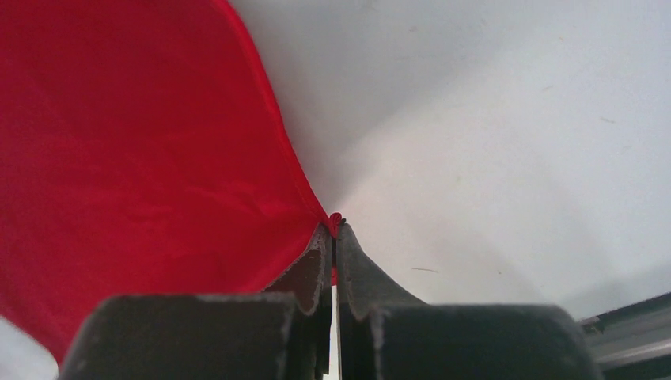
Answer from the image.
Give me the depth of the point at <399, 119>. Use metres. 0.169 m
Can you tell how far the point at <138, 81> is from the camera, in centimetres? 18.8 cm
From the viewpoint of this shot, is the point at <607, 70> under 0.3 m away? yep
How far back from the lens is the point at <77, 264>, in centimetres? 27.8 cm
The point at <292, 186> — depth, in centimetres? 19.3 cm
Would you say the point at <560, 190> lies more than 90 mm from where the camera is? yep
